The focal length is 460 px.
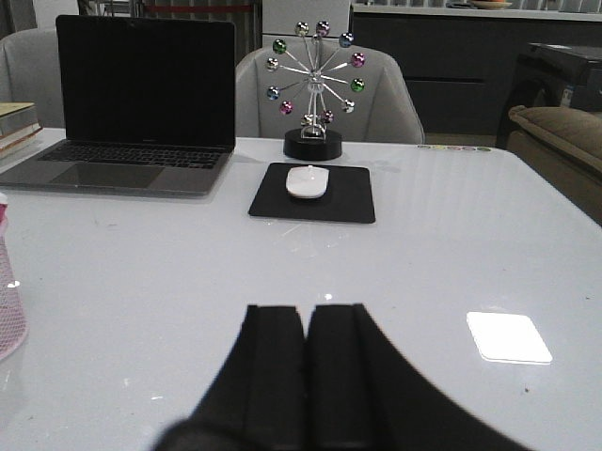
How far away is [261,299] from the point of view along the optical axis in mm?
431

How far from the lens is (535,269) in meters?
0.494

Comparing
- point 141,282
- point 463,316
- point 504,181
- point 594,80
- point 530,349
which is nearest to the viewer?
point 530,349

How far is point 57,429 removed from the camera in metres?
0.299

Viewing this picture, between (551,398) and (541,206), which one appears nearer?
(551,398)

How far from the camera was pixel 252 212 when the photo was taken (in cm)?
59.2

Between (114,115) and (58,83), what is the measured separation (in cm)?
48.6

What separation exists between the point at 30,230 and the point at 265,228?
0.879 ft

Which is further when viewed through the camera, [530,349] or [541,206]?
[541,206]

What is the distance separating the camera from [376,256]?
20.01 inches

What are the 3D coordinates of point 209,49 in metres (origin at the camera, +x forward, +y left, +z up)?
(0.766, 0.146, 0.272)

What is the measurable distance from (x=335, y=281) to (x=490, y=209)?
28.9 centimetres

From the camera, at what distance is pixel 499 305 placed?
43.3 cm

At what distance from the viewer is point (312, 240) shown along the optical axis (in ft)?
1.760

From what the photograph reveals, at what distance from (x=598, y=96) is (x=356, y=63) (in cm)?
129.8

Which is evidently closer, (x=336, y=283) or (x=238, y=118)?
(x=336, y=283)

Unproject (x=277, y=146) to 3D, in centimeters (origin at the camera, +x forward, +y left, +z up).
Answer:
(85.3, 3.7, 12.6)

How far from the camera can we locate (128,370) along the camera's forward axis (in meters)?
0.346

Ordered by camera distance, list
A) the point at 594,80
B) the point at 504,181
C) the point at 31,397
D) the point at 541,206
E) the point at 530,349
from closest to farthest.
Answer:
1. the point at 31,397
2. the point at 530,349
3. the point at 541,206
4. the point at 504,181
5. the point at 594,80

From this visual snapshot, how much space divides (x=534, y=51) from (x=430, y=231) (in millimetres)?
1795

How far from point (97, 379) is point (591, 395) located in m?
0.358

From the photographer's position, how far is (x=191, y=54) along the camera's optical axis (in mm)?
771

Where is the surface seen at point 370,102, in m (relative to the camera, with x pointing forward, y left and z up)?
(0.991, -0.154, 0.239)
